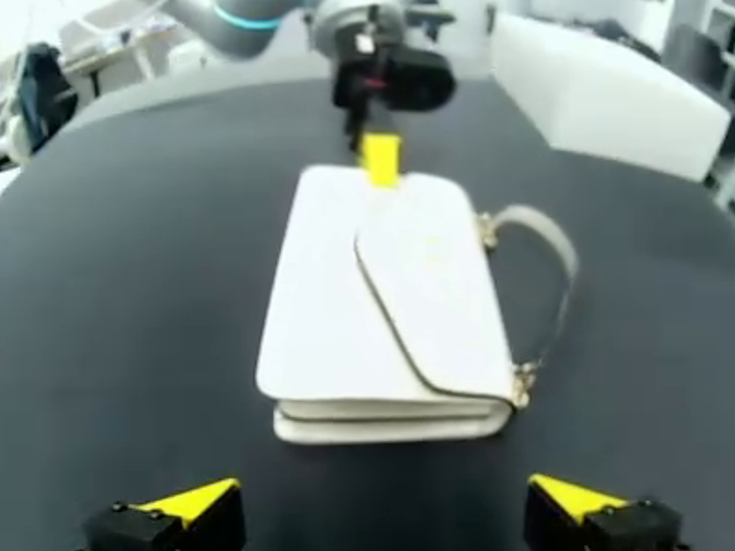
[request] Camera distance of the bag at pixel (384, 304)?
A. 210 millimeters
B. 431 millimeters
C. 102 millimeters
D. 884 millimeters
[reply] A. 210 millimeters
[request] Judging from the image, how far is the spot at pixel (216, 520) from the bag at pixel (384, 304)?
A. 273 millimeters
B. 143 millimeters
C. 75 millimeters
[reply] B. 143 millimeters
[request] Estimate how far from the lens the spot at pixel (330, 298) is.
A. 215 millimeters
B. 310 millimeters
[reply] A. 215 millimeters
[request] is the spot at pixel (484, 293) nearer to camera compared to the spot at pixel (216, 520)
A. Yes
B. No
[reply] B. No
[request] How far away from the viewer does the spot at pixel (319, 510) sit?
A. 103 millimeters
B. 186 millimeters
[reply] B. 186 millimeters
